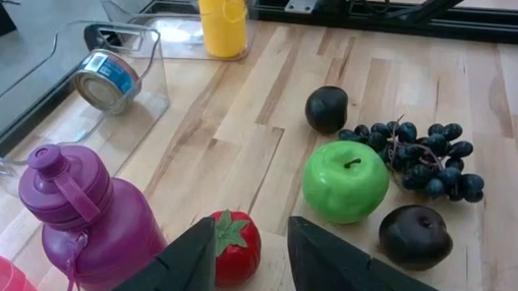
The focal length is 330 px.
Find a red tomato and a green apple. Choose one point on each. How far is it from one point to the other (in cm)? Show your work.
Red tomato: pixel (237, 234), depth ≈ 28.0 cm
Green apple: pixel (346, 173), depth ≈ 30.0 cm
Offset in the image plane ≈ 11.3 cm
Depth offset = 30.0 - 28.0 = 2.0 cm
Distance = √(offset in the image plane² + depth offset²) = √(11.3² + 2.0²) = 11.5 cm
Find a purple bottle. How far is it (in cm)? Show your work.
Position in the image: (102, 234)
Opposite edges: (42, 234), (136, 188)
Apparent size = √((136 - 42)² + (234 - 188)²) = 105 px
Real size ≈ 6.5 cm
Depth = focal length × real size / apparent size = 330 × 6.5 / 105 = 20.4 cm
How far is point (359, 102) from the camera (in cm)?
45.9
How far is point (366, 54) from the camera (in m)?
0.531
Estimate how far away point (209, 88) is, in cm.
51.6
